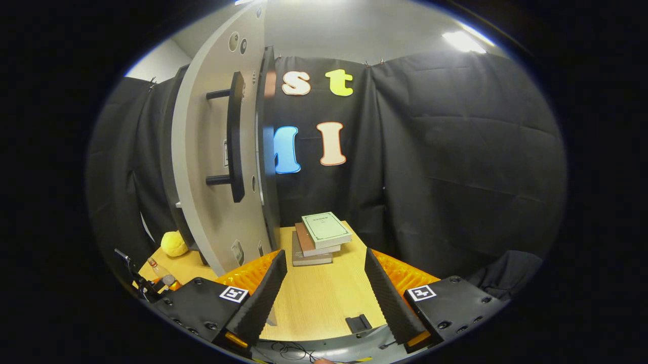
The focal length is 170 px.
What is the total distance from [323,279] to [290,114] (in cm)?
23.5

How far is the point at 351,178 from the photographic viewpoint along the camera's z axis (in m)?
0.247

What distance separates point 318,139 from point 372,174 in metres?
0.102

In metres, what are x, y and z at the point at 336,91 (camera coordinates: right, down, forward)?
(0.019, -0.168, 0.214)

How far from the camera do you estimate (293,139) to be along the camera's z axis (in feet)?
0.702

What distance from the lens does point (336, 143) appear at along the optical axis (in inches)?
9.07

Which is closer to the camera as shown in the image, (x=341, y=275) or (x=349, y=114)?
(x=341, y=275)

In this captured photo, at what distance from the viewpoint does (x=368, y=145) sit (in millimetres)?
235

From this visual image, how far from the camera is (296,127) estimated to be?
0.699ft

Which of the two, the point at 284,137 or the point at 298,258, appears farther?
the point at 284,137

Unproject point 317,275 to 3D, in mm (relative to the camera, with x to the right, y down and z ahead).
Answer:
(-7, 97, 132)

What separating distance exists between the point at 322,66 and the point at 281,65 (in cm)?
6.7

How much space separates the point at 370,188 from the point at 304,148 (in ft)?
0.405

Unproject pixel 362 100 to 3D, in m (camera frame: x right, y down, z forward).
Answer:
(0.061, -0.156, 0.222)

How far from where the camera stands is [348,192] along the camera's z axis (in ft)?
0.826

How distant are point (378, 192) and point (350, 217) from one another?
0.065 meters

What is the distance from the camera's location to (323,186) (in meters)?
0.240

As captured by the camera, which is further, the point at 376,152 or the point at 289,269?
the point at 376,152

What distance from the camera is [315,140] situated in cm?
22.3

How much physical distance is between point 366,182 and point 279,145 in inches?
5.70

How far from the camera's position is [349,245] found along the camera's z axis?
0.175 meters
